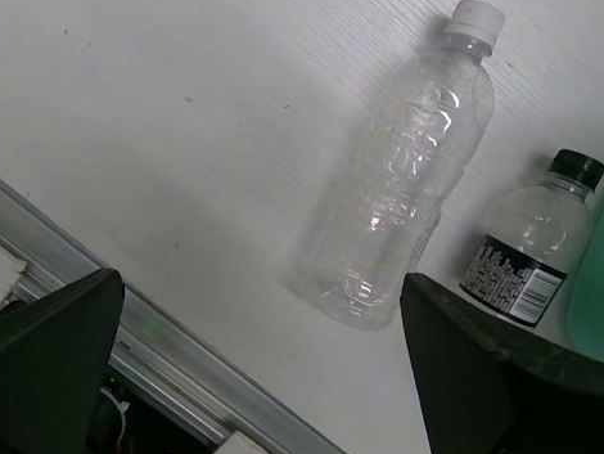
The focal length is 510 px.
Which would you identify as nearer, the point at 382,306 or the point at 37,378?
the point at 37,378

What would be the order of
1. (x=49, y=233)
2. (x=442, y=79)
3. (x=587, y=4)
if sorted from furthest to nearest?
(x=49, y=233), (x=587, y=4), (x=442, y=79)

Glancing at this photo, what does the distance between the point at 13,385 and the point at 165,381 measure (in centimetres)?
32.6

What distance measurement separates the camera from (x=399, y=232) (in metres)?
0.364

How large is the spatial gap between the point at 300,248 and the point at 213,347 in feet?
0.342

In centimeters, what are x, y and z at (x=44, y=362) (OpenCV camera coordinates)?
(-5.3, 2.8, 10.0)

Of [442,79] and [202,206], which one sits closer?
[442,79]

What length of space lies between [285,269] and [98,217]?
0.468 feet

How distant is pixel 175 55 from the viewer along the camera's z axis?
334 millimetres

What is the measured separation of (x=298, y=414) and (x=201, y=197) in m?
0.191

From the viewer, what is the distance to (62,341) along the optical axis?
10.9 centimetres

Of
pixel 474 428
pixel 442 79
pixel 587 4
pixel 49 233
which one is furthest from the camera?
pixel 49 233

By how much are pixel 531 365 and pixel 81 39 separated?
343mm

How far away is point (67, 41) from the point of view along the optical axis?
33.0 centimetres

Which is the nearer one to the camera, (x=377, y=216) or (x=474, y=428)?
(x=474, y=428)

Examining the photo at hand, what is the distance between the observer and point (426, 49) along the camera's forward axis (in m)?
0.332

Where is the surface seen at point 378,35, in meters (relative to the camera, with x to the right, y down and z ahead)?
(0.050, -0.126, 0.333)

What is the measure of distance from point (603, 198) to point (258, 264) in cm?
25.0

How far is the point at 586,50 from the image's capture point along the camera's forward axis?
0.339m

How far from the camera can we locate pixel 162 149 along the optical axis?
350 mm

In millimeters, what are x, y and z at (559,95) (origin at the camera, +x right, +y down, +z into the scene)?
(173, -88, 346)

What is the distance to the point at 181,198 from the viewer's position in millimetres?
359

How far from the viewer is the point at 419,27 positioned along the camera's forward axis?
13.10 inches
